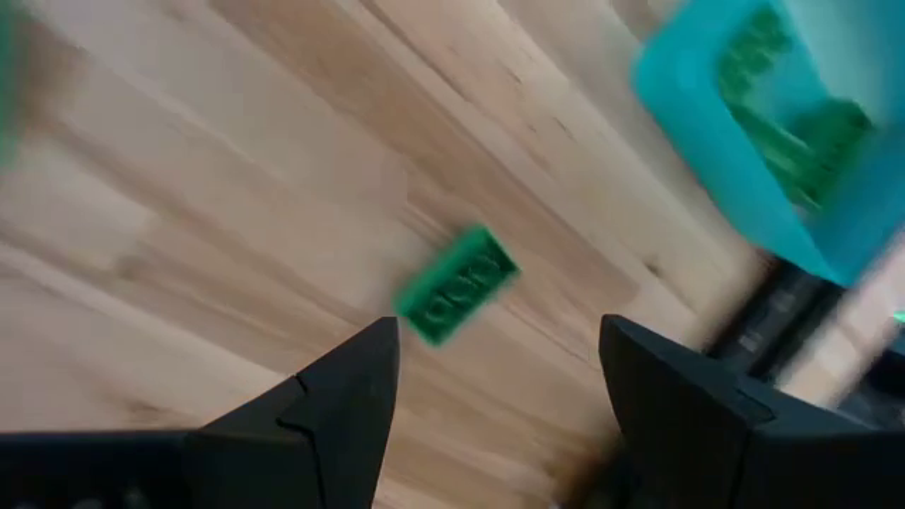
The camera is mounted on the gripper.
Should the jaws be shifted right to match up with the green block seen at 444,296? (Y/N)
N

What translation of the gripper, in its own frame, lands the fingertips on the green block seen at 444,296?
left 0.8 inches, down 2.1 inches, forward 5.1 inches

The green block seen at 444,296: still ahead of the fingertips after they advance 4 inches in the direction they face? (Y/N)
Y

